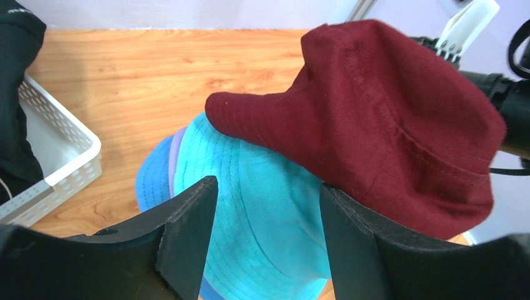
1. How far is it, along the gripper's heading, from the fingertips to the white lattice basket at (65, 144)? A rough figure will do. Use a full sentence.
Along the tool axis, the white lattice basket at (65, 144) sits beyond the tool tip by 0.16 m.
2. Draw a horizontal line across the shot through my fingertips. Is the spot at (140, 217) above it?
No.
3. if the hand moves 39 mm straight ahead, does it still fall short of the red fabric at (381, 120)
no
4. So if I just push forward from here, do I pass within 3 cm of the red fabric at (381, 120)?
no
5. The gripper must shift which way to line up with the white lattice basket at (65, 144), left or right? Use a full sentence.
The side of the gripper that the white lattice basket at (65, 144) is on is the left.
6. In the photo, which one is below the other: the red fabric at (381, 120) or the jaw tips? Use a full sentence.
The jaw tips appear below the red fabric at (381, 120) in the photo.
